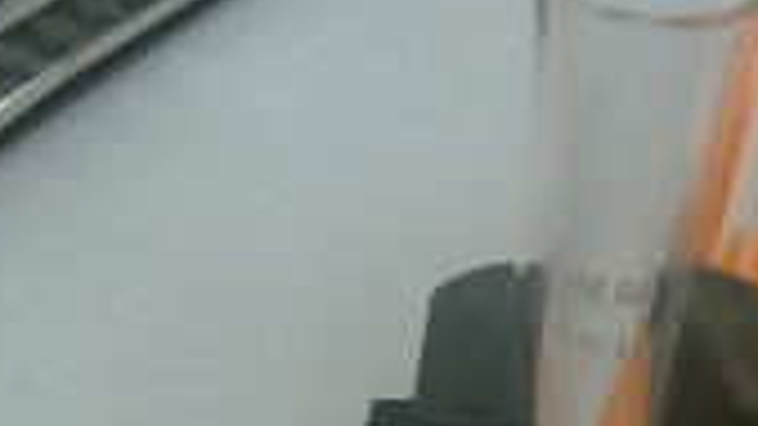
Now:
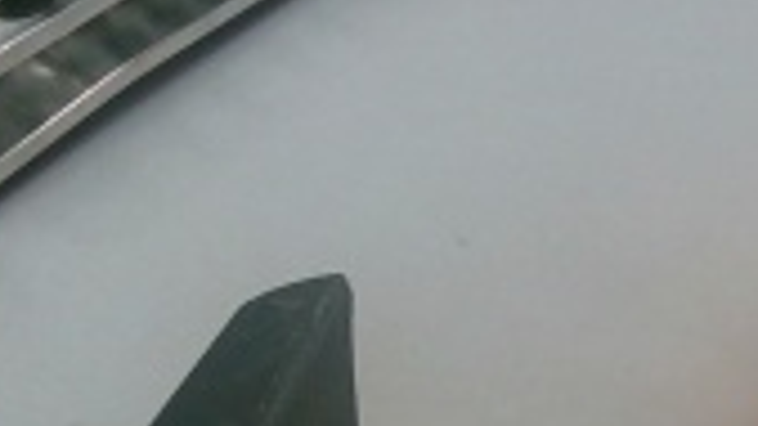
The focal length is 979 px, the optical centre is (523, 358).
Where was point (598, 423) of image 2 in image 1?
hidden
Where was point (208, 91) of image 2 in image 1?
[142, 88]
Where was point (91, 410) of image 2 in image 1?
[42, 372]
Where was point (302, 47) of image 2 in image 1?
[231, 44]
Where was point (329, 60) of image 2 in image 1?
[257, 55]
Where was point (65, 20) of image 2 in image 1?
out of view
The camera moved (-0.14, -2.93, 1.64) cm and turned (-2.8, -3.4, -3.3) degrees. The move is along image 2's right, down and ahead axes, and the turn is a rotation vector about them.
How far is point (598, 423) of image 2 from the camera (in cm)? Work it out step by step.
Same point in image 1: hidden, so can't triangulate
Estimated depth ≈ 23.4 cm
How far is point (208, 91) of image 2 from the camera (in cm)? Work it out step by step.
Same point in image 1: (142, 88)
Lens distortion: small
With the camera's turn undone = (142, 88) rotated by (2.8, 3.4, 3.3) degrees = (220, 22)
Parallax in y = 22 − 91 = -69 px
Pixels from centre = 22 − 358 = -336 px
Depth = (focal length × move down − pixels from centre × move ahead) / parallax = (979 × (-2.93) − (-336) × 1.64) / (-69) = (-2868.47 − (-551.04)) / (-69) = -2317.43 / (-69) = 33.6 cm
